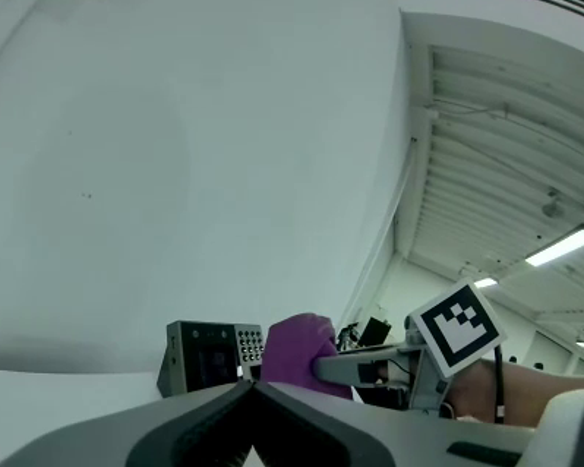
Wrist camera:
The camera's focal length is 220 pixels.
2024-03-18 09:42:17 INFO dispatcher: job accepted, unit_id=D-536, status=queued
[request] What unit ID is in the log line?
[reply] D-536
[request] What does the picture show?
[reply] A low view from a gripper shows a white surface with a dark keypad device, a purple object, and a hand-held tool with a square marker, with a white wall and a ceiling with lights behind.
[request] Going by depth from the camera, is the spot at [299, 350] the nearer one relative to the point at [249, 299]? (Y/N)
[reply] Y
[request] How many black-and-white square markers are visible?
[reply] There is one black-and-white square marker.
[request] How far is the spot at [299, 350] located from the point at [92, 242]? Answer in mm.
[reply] 295
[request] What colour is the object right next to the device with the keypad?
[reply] Purple
